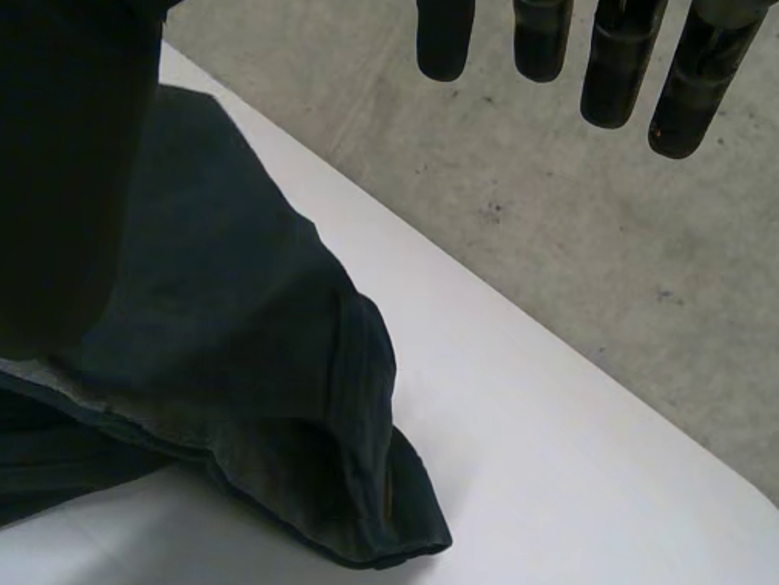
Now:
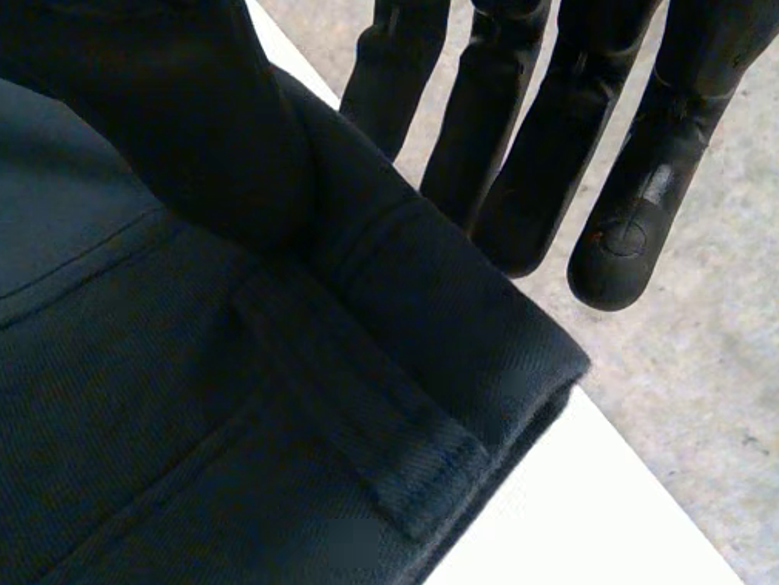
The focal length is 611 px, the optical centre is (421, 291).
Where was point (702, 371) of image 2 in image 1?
[606, 242]
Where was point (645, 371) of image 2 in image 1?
[555, 257]
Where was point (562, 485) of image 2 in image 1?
[500, 368]
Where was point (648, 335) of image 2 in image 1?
[549, 222]
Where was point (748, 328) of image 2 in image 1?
[638, 187]
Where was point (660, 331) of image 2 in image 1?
[560, 214]
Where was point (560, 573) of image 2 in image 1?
[517, 438]
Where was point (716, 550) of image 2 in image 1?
[657, 410]
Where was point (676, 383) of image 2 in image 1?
[585, 260]
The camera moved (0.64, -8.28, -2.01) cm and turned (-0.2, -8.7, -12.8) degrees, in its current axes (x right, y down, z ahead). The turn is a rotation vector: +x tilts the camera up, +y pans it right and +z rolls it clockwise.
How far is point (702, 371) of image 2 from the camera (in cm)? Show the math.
Match in image 1: (606, 242)
Lens distortion: small
Without the rotation = (606, 242) rotated by (0.2, 8.7, 12.8) degrees = (719, 292)
Disparity in y = 292 - 371 = -79 px
Pixels from centre = 292 - 291 = 1 px
Depth = (focal length * move down - pixels from centre * move ahead) / disparity = (611 * (-8.28) - 1 * (-2.01)) / (-79) = (-5059.08 - (-2.01)) / (-79) = -5057.07 / (-79) = 64.0 cm
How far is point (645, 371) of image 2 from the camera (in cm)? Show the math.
Match in image 1: (555, 257)
Lens distortion: small
Without the rotation = (555, 257) rotated by (0.2, 8.7, 12.8) degrees = (660, 296)
Disparity in y = 296 - 371 = -75 px
Pixels from centre = 296 - 291 = 5 px
Depth = (focal length * move down - pixels from centre * move ahead) / disparity = (611 * (-8.28) - 5 * (-2.01)) / (-75) = (-5059.08 - (-10.05)) / (-75) = -5049.03 / (-75) = 67.3 cm
